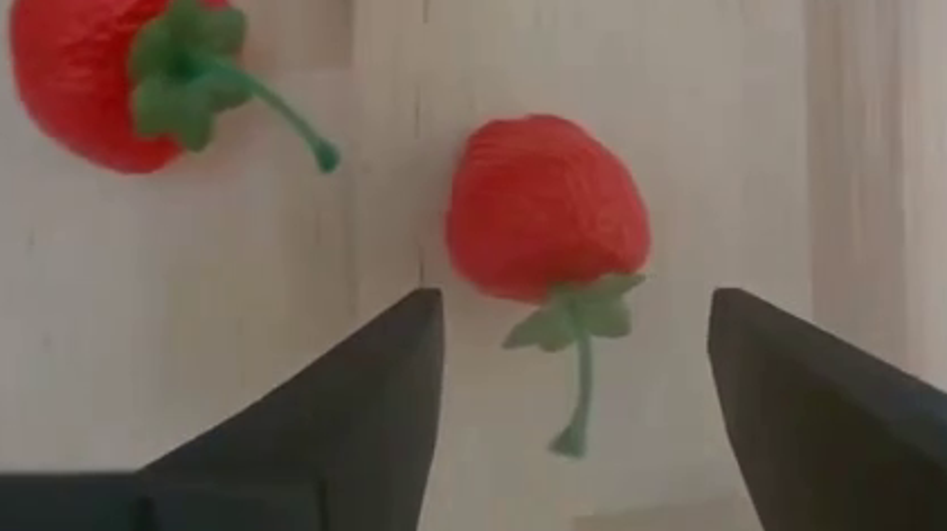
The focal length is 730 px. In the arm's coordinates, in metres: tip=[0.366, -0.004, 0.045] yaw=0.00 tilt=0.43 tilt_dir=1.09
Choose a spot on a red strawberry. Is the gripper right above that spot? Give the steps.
Red strawberry: pixel (127, 25)
Where the gripper would land: (546, 291)
Offset right in the image ≈ -0.071 m
Offset up in the image ≈ 0.044 m
Image right, in the arm's axes = (cos(yaw), sin(yaw)) = (cos(0.00), sin(0.00)) = (1.000, 0.000)
Image up, in the arm's axes = (-sin(yaw), cos(yaw)) = (0.000, 1.000)
Move = offset right × image right + offset up × image up = -0.071 × (1.000, 0.000) + 0.044 × (0.000, 1.000) = (-0.071, 0.044) m
Target = tip + move = (0.366, -0.004) + (-0.071, 0.044) = (0.295, 0.040) m
Distance to move = √((-0.071)² + 0.044²) = 0.084 m
Lined up (within 0.02 m)? 0.084 ≥ 0.02, so no
